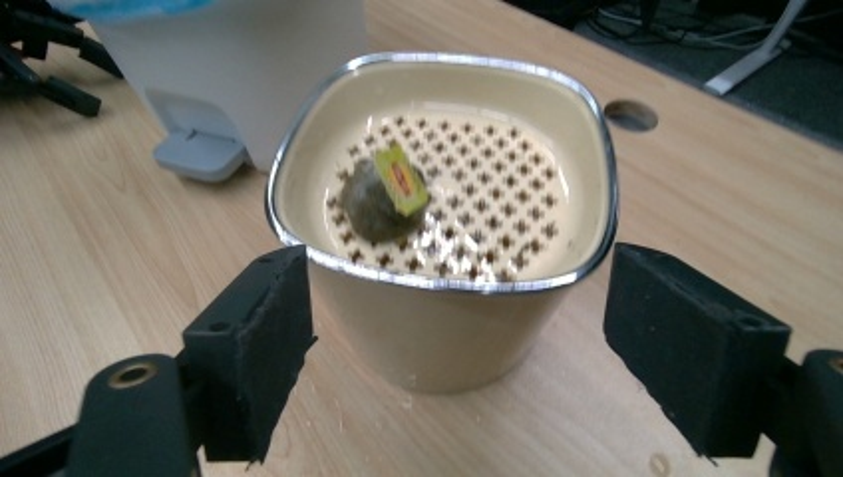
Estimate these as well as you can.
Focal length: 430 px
How far is the yellow tag from me, looking through this camera? Measure in inches. A rough figure will do. Number only. 7
how long is the yellow tag actually, not in the image
Measure in inches. A rough figure will do. Number only. 1
